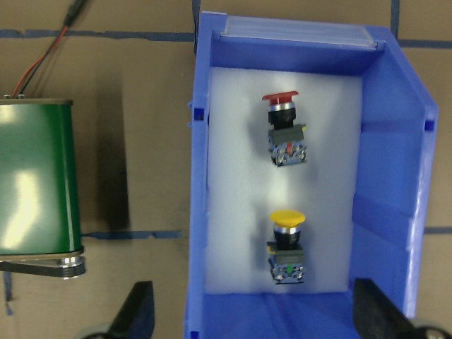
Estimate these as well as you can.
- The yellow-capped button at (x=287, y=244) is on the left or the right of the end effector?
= right
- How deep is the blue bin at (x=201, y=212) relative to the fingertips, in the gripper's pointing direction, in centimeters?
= 11.1
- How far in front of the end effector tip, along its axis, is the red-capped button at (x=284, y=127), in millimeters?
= 195
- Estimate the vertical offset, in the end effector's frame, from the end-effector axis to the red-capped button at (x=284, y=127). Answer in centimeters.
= up by 8.1
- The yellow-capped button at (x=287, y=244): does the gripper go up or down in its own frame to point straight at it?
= down
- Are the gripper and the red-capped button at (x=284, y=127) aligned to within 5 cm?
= no
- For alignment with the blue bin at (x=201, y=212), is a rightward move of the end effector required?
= no
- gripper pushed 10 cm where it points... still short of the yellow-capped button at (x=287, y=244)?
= yes
